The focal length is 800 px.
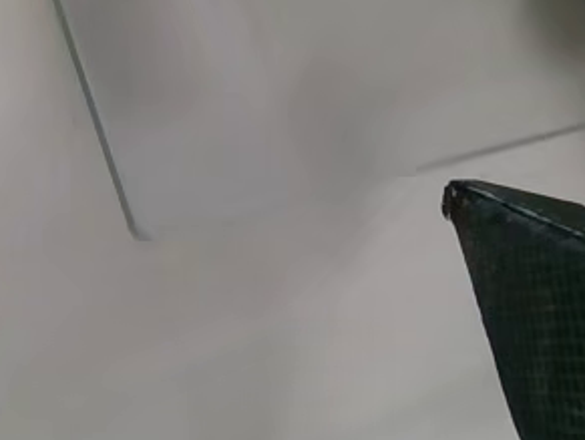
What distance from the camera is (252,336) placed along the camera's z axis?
0.154 meters

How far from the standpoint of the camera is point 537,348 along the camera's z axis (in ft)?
0.291

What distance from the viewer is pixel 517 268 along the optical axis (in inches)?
3.64

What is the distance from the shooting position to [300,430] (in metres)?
0.152

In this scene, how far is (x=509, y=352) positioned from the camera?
0.096 m

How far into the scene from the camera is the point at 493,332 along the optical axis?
0.328 feet

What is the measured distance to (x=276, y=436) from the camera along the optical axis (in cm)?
15.1

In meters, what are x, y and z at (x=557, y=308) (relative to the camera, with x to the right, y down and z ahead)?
(0.025, 0.008, 0.084)

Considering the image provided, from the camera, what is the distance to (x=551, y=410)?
3.39 inches

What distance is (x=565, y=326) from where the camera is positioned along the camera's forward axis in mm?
83
